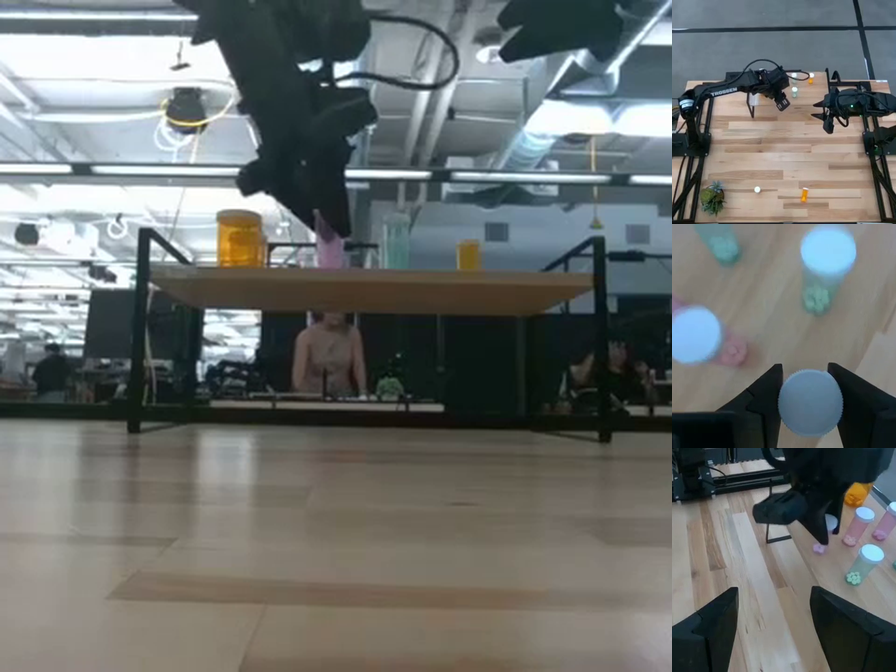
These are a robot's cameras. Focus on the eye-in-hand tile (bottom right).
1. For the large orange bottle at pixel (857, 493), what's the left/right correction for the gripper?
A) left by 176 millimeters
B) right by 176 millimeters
B)
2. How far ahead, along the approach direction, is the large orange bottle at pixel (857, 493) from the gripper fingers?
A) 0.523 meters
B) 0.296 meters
B)
